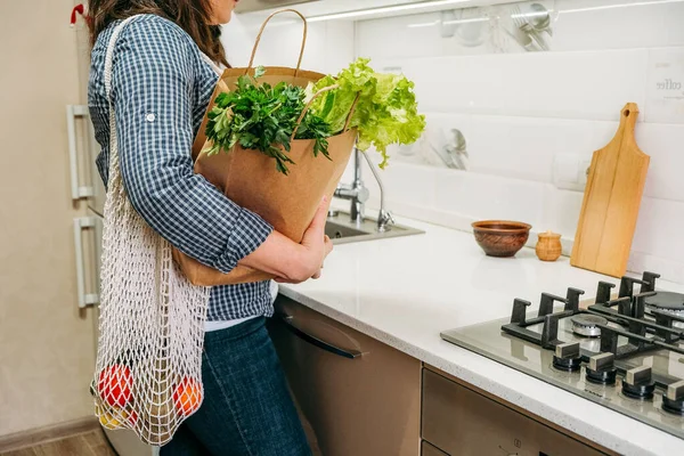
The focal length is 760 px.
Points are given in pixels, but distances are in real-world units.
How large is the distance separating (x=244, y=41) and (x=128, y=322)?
4.40 ft

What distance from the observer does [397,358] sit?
1354mm

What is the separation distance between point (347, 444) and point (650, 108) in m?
0.98

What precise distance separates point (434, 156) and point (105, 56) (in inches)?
51.1

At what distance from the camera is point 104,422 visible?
1.30 metres

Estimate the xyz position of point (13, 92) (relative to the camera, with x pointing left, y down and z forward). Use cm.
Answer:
(111, -46, 256)

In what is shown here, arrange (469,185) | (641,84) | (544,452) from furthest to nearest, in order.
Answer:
1. (469,185)
2. (641,84)
3. (544,452)

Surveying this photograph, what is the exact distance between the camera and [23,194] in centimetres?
263

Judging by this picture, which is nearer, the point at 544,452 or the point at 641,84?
the point at 544,452

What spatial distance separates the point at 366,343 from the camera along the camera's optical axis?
1.44 meters

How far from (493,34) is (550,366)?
3.82 ft

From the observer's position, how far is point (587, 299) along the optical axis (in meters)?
1.53

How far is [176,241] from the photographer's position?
44.7 inches

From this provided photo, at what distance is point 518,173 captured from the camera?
203 centimetres

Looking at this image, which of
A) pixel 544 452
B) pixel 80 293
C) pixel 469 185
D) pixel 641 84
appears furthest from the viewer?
pixel 80 293

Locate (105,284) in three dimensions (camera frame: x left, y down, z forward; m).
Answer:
(0.40, 0.09, 1.27)

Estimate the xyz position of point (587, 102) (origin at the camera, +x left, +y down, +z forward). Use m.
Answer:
(-0.59, -0.30, 1.82)

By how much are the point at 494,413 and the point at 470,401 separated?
5cm

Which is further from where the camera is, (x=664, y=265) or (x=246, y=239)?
(x=664, y=265)

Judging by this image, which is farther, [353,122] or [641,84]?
[641,84]

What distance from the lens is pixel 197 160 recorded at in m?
1.15

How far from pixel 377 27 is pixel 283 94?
1462 millimetres

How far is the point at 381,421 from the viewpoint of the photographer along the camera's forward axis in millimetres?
1430
